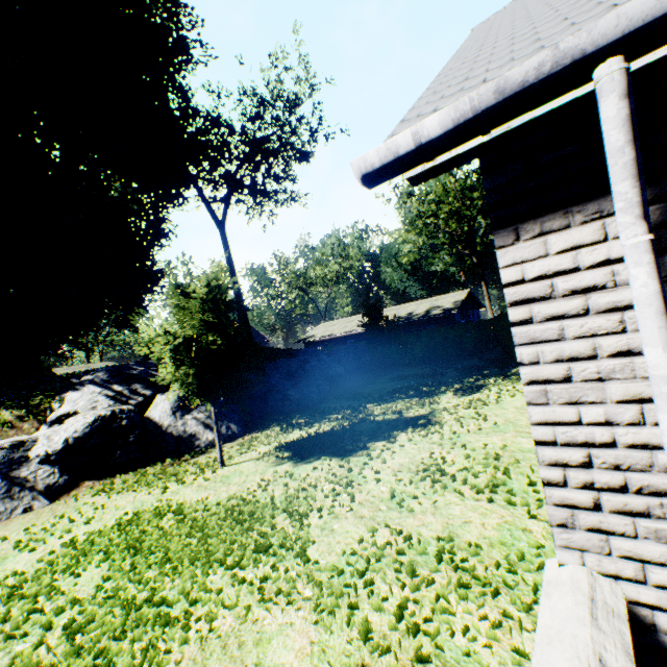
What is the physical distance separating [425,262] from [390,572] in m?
74.3

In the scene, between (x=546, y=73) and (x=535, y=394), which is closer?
(x=546, y=73)

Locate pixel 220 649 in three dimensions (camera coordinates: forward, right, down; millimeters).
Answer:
(2828, -959, 2682)

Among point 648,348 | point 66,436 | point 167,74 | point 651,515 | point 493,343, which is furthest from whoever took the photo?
point 493,343

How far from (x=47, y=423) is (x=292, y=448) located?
289 inches

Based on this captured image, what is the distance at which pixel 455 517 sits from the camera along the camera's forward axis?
4.00m

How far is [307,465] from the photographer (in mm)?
7035

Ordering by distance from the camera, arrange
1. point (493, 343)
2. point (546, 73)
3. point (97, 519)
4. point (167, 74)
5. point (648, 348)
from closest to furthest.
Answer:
point (546, 73), point (648, 348), point (97, 519), point (167, 74), point (493, 343)

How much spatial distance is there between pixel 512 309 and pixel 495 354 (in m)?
19.4

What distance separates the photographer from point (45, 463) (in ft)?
27.2

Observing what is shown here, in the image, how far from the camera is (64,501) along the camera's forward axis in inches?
295

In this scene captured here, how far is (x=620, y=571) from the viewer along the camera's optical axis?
5.76 ft

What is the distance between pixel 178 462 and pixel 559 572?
9323 millimetres

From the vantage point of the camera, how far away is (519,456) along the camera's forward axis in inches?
210

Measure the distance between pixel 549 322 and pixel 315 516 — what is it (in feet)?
14.1

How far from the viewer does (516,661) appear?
2232 mm

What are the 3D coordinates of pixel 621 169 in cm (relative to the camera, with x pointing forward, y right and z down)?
(146, 126, -72)

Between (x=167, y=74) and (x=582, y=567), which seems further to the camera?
(x=167, y=74)

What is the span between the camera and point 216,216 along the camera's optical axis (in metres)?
21.6

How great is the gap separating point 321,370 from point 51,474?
45.0 feet

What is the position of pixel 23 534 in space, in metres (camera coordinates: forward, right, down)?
(6.09, -5.66, 3.66)

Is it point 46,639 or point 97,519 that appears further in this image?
point 97,519

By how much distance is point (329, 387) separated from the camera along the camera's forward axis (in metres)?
19.6
